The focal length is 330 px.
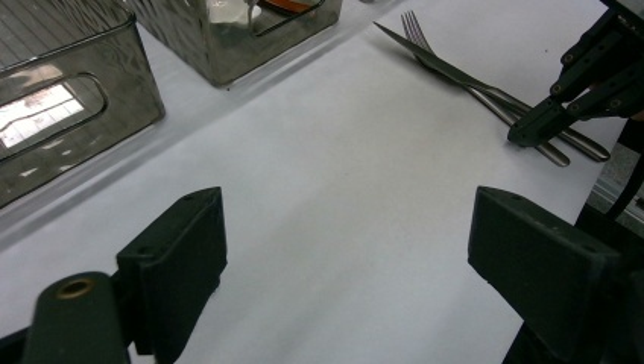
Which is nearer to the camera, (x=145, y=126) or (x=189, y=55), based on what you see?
(x=145, y=126)

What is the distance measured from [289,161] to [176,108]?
94 mm

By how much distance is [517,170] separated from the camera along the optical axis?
0.256m

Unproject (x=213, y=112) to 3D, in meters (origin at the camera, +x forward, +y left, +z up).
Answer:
(0.246, 0.080, 0.051)

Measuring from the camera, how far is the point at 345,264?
0.200 metres

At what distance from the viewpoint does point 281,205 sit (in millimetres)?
214

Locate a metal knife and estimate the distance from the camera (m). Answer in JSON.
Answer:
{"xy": [441, 64], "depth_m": 0.291}

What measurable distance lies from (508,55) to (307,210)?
274mm

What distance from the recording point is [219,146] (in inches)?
9.11

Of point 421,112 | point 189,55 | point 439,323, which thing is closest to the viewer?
point 439,323

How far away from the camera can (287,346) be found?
173 mm

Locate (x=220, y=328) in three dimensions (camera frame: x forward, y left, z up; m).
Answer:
(0.173, 0.053, -0.078)

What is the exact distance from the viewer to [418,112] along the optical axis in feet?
0.899

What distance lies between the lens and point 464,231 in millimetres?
222

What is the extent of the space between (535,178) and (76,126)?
1.042 feet

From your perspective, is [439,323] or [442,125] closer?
[439,323]

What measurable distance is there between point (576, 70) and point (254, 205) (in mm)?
244

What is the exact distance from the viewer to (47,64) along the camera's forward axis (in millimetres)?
156
